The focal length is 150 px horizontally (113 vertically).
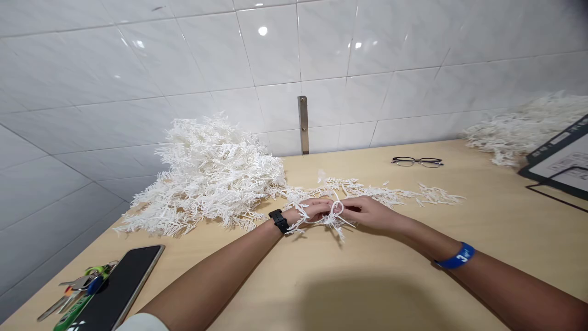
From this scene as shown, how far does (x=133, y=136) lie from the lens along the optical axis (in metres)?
0.580

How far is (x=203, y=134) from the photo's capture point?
1.148ft

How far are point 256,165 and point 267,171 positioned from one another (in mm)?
35

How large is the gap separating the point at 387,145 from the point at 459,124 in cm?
31.4

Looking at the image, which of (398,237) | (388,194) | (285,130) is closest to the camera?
(398,237)

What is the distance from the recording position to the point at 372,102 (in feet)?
1.764

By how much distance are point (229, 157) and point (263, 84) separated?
0.349 m

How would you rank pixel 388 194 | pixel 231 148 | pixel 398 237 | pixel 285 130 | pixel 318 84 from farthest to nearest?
pixel 285 130
pixel 318 84
pixel 388 194
pixel 231 148
pixel 398 237

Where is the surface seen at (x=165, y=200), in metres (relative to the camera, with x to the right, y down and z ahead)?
(-0.316, 0.115, 0.377)

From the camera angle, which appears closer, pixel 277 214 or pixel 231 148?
pixel 277 214

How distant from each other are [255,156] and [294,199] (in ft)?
0.598

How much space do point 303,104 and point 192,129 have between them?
0.372m

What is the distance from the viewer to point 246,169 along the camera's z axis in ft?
1.215

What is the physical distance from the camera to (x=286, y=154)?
2.225ft

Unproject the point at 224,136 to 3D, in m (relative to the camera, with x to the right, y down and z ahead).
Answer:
(-0.155, -0.102, 0.360)

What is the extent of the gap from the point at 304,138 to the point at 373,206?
44.5cm

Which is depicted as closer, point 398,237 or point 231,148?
point 398,237

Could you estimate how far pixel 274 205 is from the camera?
41.1 cm

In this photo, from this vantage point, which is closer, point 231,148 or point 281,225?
point 281,225

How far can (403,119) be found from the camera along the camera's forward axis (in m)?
0.607

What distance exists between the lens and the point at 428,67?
1.493 feet

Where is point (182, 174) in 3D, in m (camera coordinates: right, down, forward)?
(-0.272, 0.022, 0.378)

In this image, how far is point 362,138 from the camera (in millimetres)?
648
